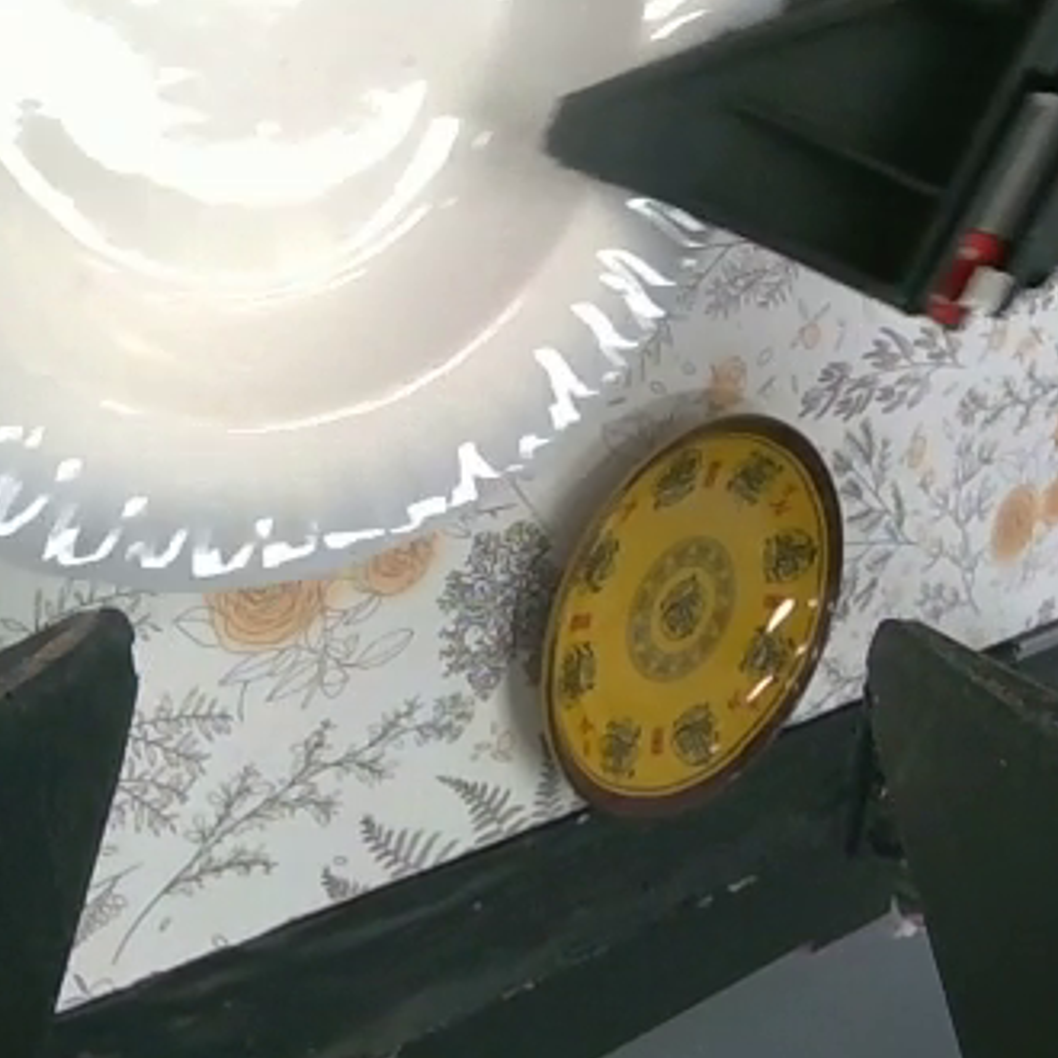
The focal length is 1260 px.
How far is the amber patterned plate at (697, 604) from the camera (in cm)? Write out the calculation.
Actual span ≈ 14.7 cm
Opposite edges: (643, 811), (742, 416)
Span in the image = √((742 - 643)² + (811 - 416)²) = 407 px
Depth = focal length · actual span / span in the image = 1260 · 14.7 / 407 = 45.5 cm
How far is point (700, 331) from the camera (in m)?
0.430
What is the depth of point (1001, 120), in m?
0.242
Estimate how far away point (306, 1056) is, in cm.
40.4
